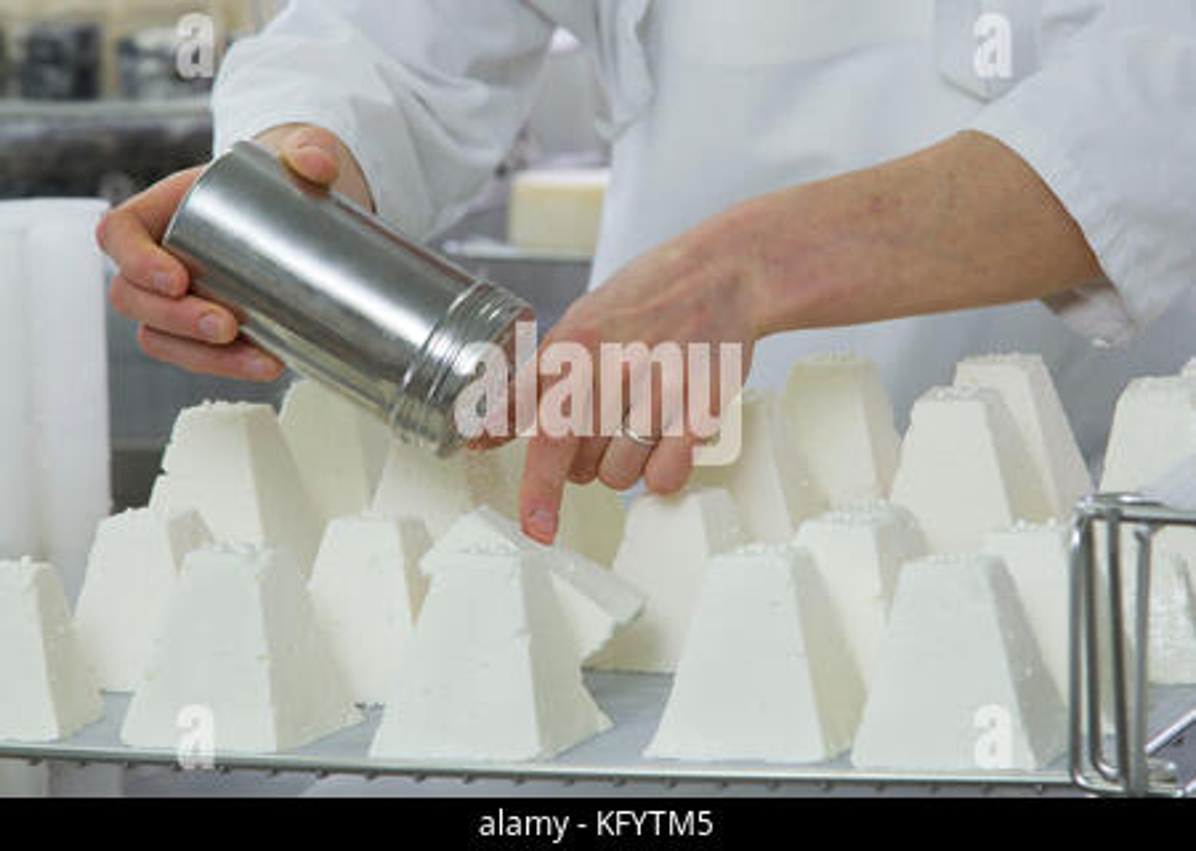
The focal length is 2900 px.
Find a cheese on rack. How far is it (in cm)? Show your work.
Pixel: (487, 668)
Opposite edges: (450, 759), (535, 559)
Span in pixels = sqrt((535 - 450)^2 + (759 - 559)^2) = 217 px
Real span: about 9.5 cm
Distance from the camera = focal length * real span / span in pixels = 2900 * 9.5 / 217 = 127.0 cm
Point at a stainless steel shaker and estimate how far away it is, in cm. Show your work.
Pixel: (341, 293)
Opposite edges: (190, 192), (471, 378)
Span in pixels = sqrt((471 - 190)^2 + (378 - 192)^2) = 337 px
Real span: about 15.5 cm
Distance from the camera = focal length * real span / span in pixels = 2900 * 15.5 / 337 = 133.4 cm
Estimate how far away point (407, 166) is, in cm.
177.5
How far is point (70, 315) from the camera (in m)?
1.559
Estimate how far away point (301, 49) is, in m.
1.729
